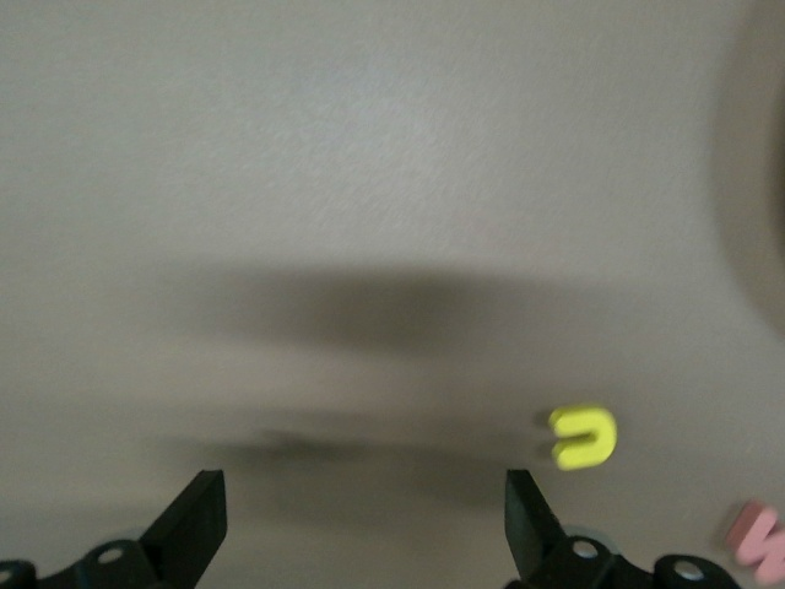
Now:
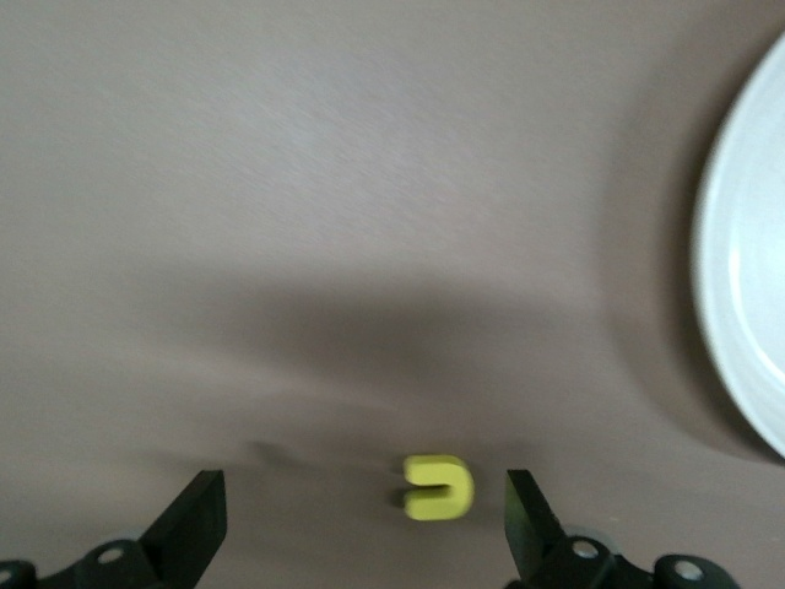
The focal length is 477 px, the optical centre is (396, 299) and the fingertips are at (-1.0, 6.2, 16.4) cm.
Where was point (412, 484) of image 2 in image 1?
[556, 436]
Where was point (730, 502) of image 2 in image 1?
out of view
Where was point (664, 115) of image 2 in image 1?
[770, 48]
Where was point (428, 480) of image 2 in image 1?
[575, 428]
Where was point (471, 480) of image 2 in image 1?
[616, 423]
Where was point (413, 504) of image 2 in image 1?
[563, 454]
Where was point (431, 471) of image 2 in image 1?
[577, 420]
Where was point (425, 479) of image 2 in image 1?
[572, 428]
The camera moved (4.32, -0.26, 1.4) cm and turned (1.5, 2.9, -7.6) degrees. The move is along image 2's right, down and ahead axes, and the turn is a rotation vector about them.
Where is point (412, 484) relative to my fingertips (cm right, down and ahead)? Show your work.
In image 1: (556, 436)
Lens distortion: small
Corrected for the turn = (556, 436) rotated by (-1.5, -2.9, 7.6) degrees = (511, 466)
Shift in x = 511 - 412 = 99 px
Pixels from centre = 511 - 396 = 115 px
Depth = (focal length × move right - pixels from centre × move ahead) / shift = (477 × 4.32 - 115 × 1.4) / 99 = (2060.64 - 161) / 99 = 1899.64 / 99 = 19.2 cm
Right of the camera = (x - centre x) × depth / focal length = (412 - 396) × 19.2 / 477 = 0.6 cm
Down from the camera = (y - centre y) × depth / focal length = (484 - 299) × 19.2 / 477 = 7.4 cm
Offset = (right, down, depth) - fingertips = (0.6, 7.4, 19.2) - (-1.0, 6.2, 16.4) = (1.6, 1.2, 2.8) cm
Between the fingers? no
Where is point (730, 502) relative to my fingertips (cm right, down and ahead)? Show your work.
In image 1: out of view, so can't triangulate
Estimated depth ≈ 19.9 cm
Right of the camera ≈ 14.1 cm
Down from the camera ≈ 8.6 cm
Offset = (right, down, depth) - fingertips = (14.1, 8.6, 19.9) - (-1.0, 6.2, 16.4) = (15.1, 2.4, 3.5) cm
Between the fingers? no
